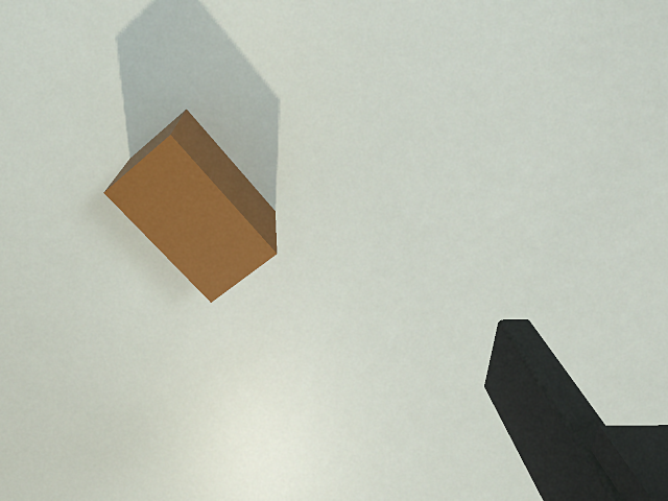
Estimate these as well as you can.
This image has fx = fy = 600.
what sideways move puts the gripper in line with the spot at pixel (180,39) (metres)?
left: 0.014 metres

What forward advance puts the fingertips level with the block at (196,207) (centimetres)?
7.6 centimetres

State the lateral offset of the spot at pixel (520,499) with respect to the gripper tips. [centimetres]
right: 12.9 centimetres

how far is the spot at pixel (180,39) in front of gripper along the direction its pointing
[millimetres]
115 millimetres

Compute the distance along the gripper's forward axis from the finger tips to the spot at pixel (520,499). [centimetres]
10.1 centimetres

